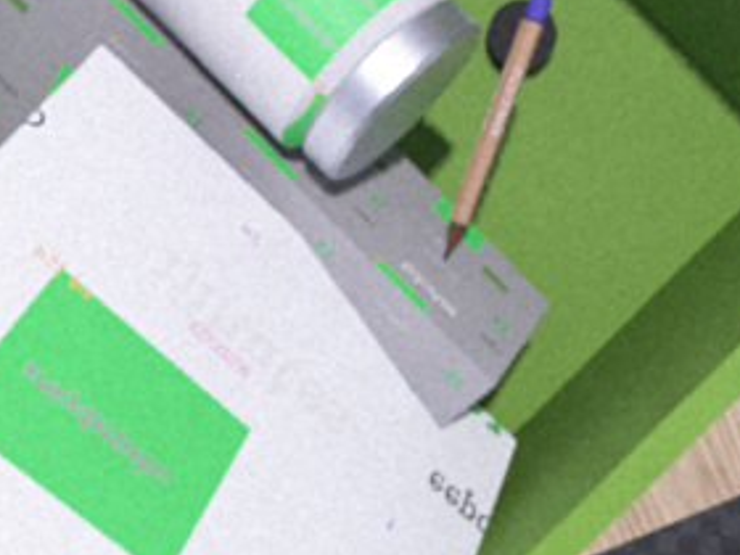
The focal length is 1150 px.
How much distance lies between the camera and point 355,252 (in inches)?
15.13

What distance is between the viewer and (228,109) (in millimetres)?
386

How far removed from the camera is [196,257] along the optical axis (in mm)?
360

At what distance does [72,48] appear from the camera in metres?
0.399

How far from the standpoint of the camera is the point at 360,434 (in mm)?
377

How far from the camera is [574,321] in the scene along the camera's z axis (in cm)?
51.6

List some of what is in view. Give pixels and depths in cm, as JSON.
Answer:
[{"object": "pencil", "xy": [498, 117], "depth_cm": 38.8}, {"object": "box", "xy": [122, 490], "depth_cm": 31.5}]

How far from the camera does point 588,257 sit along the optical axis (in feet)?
1.690

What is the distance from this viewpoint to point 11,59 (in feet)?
1.356

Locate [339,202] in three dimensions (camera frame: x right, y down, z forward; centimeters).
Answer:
(-1.0, -2.5, 39.2)
